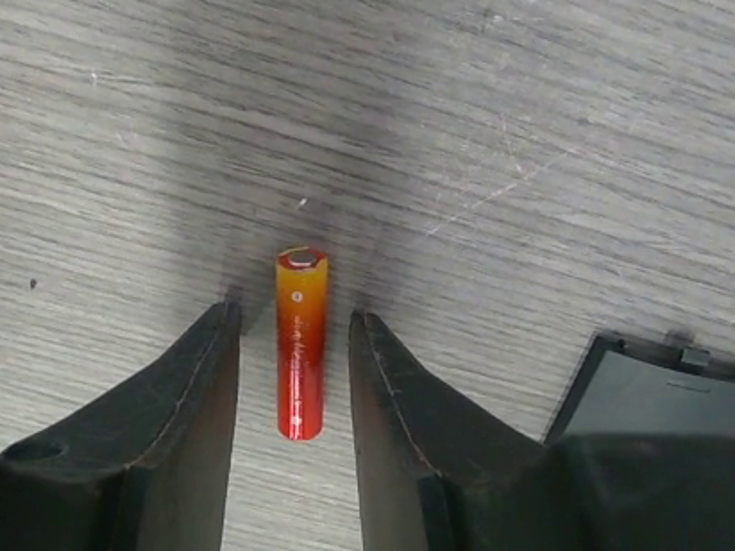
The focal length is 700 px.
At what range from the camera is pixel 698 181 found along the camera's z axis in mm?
139

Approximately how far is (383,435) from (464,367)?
3.05 inches

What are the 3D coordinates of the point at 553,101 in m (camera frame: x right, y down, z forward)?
(0.034, -0.032, 0.130)

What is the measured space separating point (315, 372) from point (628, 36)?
0.088m

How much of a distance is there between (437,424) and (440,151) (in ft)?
0.206

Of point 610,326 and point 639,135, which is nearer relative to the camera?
point 639,135

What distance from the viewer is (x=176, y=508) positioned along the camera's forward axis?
7.5 cm

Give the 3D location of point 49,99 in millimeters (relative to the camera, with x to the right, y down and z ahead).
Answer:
(-59, -33, 124)

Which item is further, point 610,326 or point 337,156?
point 610,326

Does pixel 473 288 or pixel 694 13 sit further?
pixel 473 288

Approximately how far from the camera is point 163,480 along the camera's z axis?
0.068 meters

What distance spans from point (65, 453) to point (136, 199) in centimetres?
7.3

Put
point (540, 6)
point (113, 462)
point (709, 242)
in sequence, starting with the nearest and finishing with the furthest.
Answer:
point (113, 462), point (540, 6), point (709, 242)

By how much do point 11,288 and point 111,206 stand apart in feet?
0.100

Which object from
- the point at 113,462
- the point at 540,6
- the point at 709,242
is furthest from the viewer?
the point at 709,242

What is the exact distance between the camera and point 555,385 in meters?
0.161

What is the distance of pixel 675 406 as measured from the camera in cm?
15.8

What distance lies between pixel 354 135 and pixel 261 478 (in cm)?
8.9

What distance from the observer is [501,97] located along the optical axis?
0.129m

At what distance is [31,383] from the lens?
6.08 inches

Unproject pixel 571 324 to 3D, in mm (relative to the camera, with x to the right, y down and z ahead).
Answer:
(43, 10, 154)

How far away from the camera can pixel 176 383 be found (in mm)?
97

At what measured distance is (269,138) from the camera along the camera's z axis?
0.427 ft
